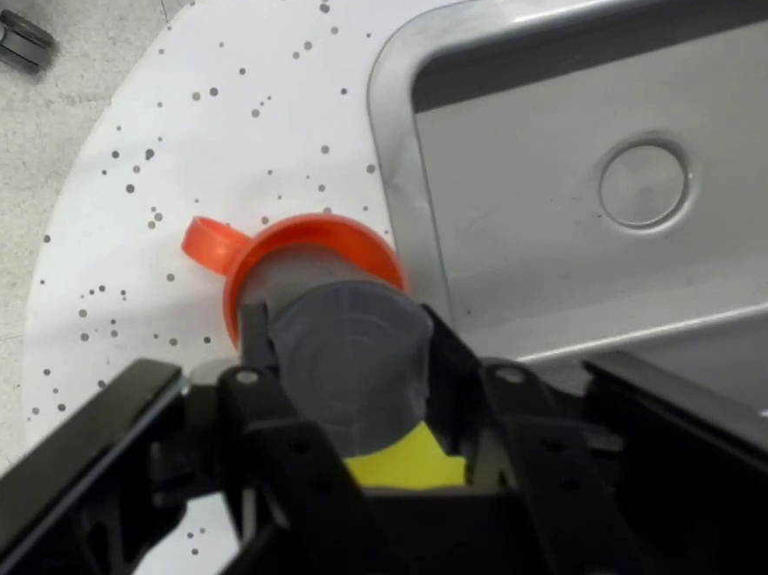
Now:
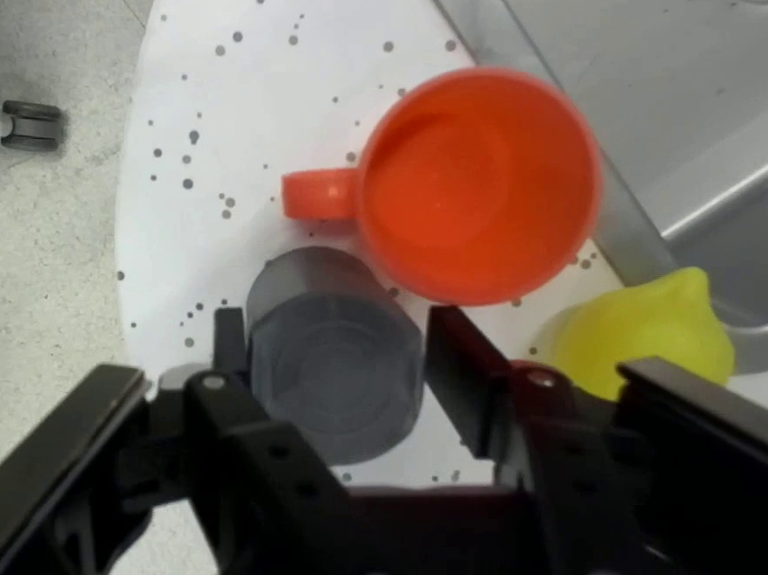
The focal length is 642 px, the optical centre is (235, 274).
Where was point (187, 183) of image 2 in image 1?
[130, 188]
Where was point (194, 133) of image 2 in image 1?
[150, 151]
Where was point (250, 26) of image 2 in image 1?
[226, 88]
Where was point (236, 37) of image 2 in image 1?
[212, 91]
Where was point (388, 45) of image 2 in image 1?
[325, 149]
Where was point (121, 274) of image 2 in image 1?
[48, 238]
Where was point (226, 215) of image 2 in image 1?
[151, 225]
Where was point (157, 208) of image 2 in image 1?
[97, 197]
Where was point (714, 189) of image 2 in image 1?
[534, 347]
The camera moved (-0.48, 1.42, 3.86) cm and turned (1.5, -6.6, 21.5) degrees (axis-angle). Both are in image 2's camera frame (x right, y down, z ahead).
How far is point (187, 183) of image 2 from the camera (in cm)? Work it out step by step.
Match in image 1: (130, 188)
Lens distortion: small
Without the rotation = (130, 188) rotated by (-1.5, 6.6, -21.5) degrees = (183, 236)
Parallax in y = 236 - 183 = 53 px
Pixels from centre = 236 - 274 = -38 px
Depth = (focal length * move down - pixels from centre * move ahead) / parallax = (642 * 1.42 - (-38) * 3.86) / 53 = (911.64 - (-146.68)) / 53 = 1058.32 / 53 = 20.0 cm
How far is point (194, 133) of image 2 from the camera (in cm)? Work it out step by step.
Match in image 1: (150, 151)
Lens distortion: small
Without the rotation = (150, 151) rotated by (-1.5, 6.6, -21.5) degrees = (188, 195)
Parallax in y = 195 - 133 = 62 px
Pixels from centre = 195 - 274 = -79 px
Depth = (focal length * move down - pixels from centre * move ahead) / parallax = (642 * 1.42 - (-79) * 3.86) / 62 = (911.64 - (-304.94)) / 62 = 1216.58 / 62 = 19.6 cm
